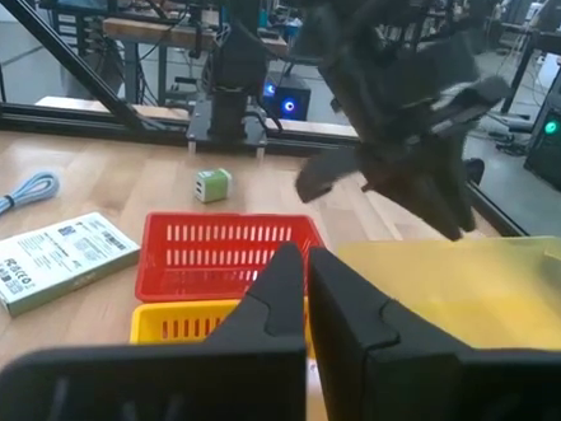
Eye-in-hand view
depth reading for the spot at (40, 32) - 56.7 centimeters
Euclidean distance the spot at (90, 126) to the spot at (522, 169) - 364.5 centimeters
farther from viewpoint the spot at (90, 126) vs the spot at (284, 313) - the spot at (90, 126)
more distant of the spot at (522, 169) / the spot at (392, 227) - the spot at (522, 169)
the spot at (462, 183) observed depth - 31.7 centimeters
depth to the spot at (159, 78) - 315.4 centimeters
